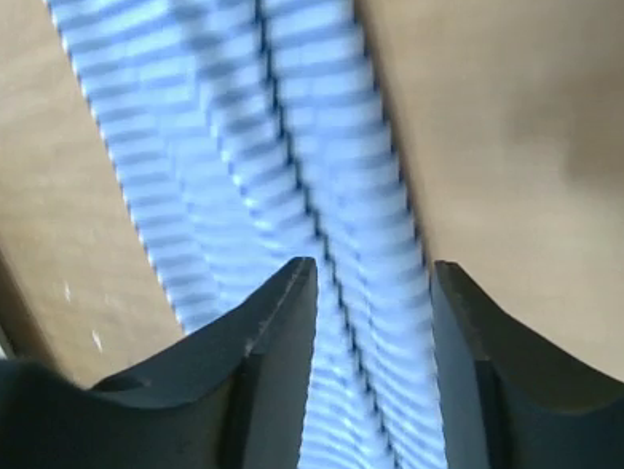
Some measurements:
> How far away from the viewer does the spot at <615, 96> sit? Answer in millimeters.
133 millimeters from the camera.
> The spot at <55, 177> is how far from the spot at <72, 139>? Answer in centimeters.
5.3 centimeters or so.
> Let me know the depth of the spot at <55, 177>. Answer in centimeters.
About 39.7 centimeters.
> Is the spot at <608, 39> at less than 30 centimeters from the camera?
yep
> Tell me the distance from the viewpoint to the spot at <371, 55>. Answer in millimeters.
I'd estimate 178 millimeters.
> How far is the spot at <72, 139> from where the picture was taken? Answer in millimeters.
Approximately 354 millimeters.
